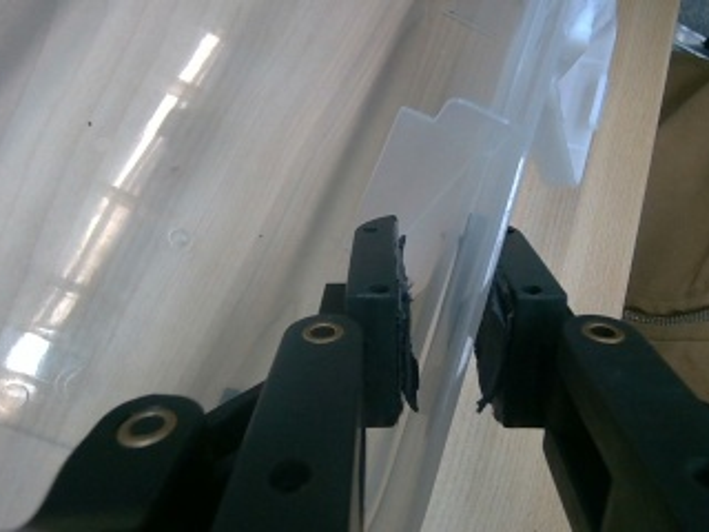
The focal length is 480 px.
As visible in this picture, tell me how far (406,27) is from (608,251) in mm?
130

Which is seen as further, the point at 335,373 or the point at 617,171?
the point at 617,171

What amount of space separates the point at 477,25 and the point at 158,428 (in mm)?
215

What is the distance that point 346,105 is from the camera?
0.194 meters

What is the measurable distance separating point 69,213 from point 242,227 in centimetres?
5.6

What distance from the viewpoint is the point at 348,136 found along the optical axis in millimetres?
190

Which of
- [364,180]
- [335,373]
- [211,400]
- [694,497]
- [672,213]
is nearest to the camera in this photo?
[694,497]

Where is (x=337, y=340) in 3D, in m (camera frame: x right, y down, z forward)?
(-0.002, 0.011, 0.071)

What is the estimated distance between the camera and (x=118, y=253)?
0.167 m

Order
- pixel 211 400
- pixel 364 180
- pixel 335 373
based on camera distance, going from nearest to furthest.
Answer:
pixel 335 373 → pixel 211 400 → pixel 364 180

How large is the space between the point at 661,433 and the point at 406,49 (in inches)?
7.50

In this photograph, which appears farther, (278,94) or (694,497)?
(278,94)

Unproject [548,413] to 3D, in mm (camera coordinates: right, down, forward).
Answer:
(33, 25, 78)

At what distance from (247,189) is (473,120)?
0.118 metres

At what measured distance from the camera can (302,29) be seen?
19.9cm

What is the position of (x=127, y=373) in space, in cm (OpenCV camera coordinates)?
(-7.1, 3.4, 15.8)

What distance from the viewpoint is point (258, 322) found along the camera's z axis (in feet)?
0.548

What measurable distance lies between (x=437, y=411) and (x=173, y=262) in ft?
0.386

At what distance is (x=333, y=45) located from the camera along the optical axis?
0.655ft

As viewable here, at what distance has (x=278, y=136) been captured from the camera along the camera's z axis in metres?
0.186

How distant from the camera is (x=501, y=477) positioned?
0.166 meters

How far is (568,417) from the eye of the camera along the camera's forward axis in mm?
71
